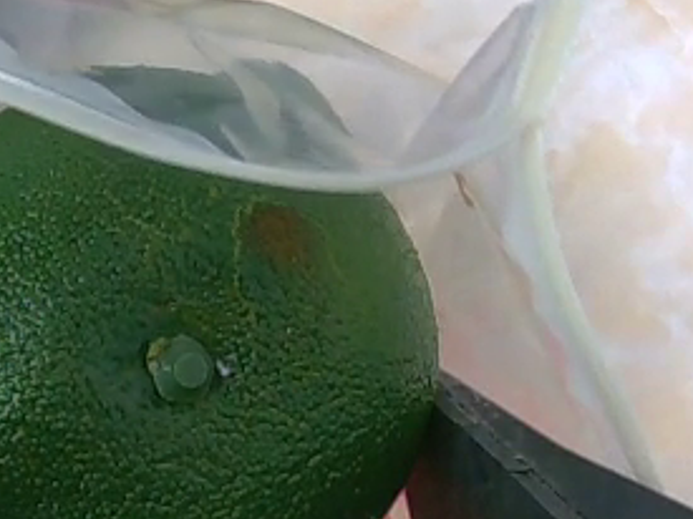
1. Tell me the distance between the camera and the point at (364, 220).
0.124 m
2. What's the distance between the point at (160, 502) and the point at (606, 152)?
0.279 m
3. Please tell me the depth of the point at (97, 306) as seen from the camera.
0.105 m
